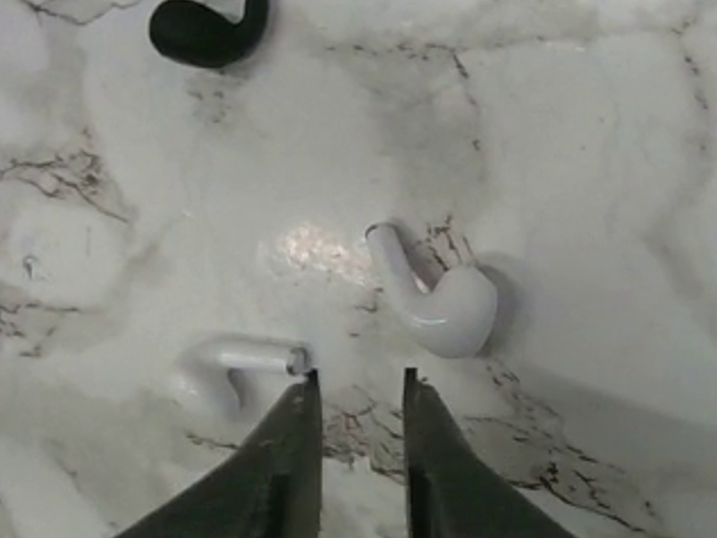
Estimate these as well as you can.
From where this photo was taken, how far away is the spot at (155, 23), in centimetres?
~18.1cm

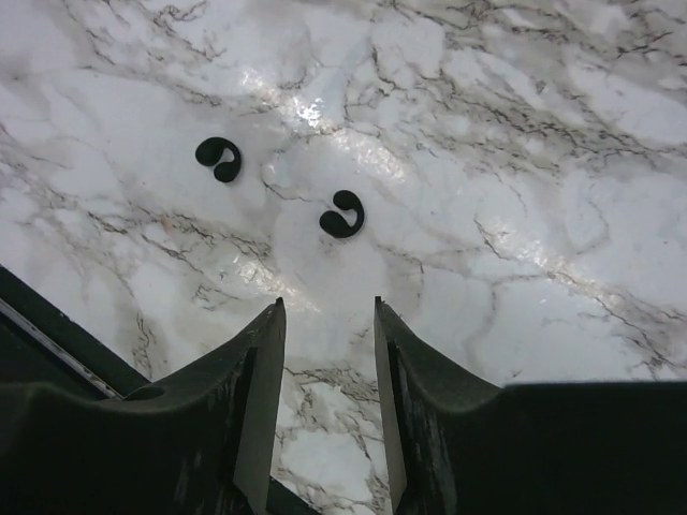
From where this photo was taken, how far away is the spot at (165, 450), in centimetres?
~5.3cm

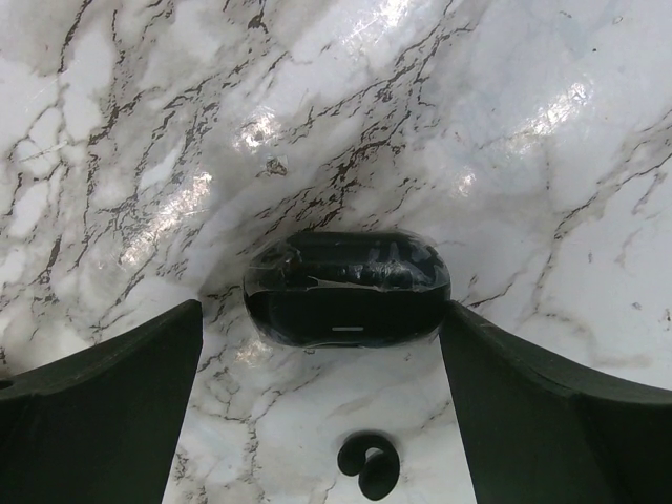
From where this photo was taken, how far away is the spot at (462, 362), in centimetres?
~12.1cm

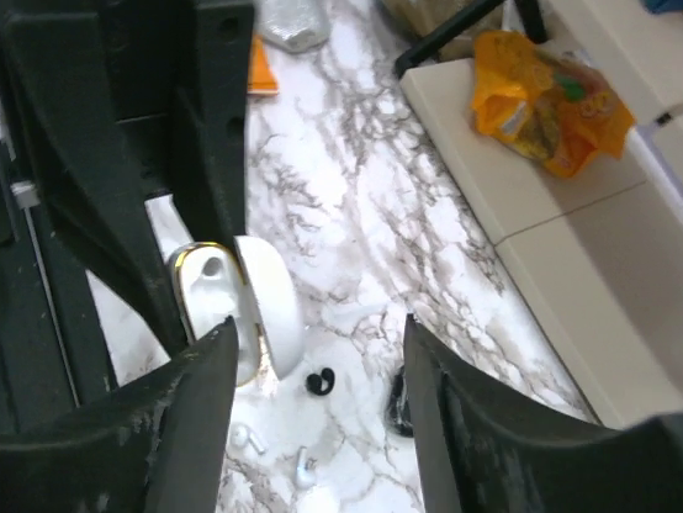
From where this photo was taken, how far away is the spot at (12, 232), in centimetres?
~41.8cm

